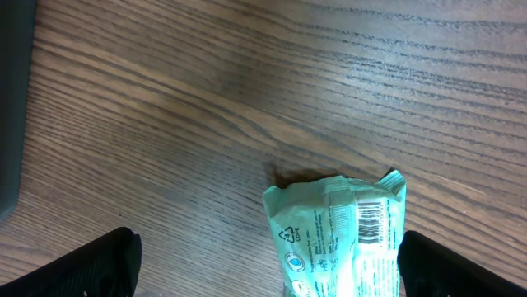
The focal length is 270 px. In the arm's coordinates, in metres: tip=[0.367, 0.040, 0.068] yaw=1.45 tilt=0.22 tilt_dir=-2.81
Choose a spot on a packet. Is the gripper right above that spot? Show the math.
Packet: at (335, 215)
Spot straight below the gripper: (275, 171)
Gap right in the picture ≈ 0.036 m
Gap up in the picture ≈ -0.018 m
Picture right, in the arm's axes = (cos(yaw), sin(yaw)) = (cos(1.45), sin(1.45)) = (0.121, 0.993)
Picture up, in the arm's axes = (-sin(yaw), cos(yaw)) = (-0.993, 0.121)
Move = gap right · picture right + gap up · picture up = 0.036 · (0.121, 0.993) + (-0.018) · (-0.993, 0.121) = (0.022, 0.034) m
Target = tip + move = (0.367, 0.040) + (0.022, 0.034) = (0.389, 0.074) m
Distance to move = √(0.022² + 0.034²) = 0.040 m
Lined up (within 0.02 m)? 0.040 ≥ 0.02, so no
